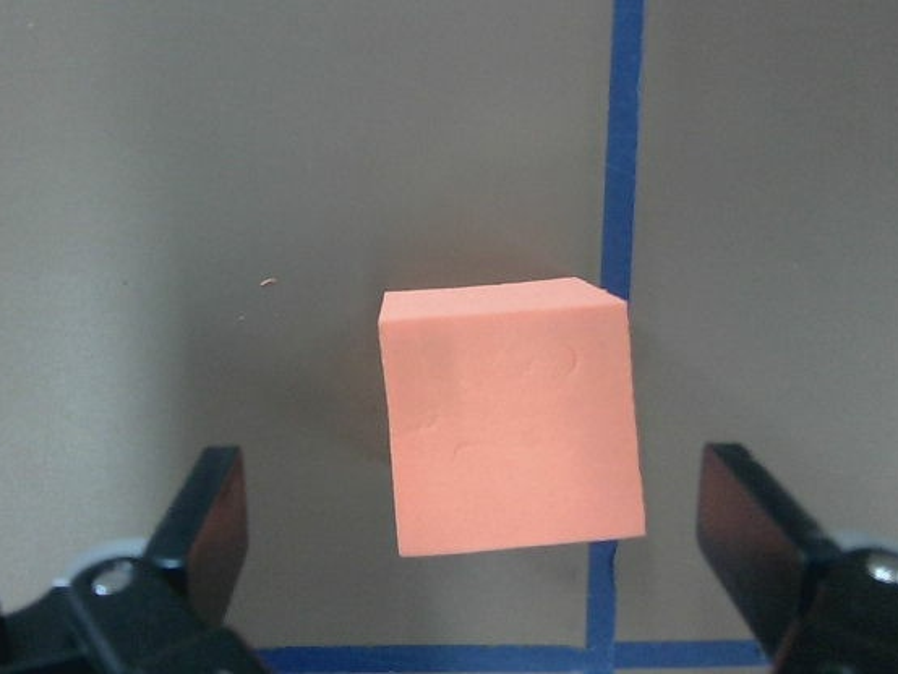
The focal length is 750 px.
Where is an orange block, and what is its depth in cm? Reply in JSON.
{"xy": [508, 378], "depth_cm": 17.8}
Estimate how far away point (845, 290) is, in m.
0.246
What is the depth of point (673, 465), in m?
0.247
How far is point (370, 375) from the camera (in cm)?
24.1
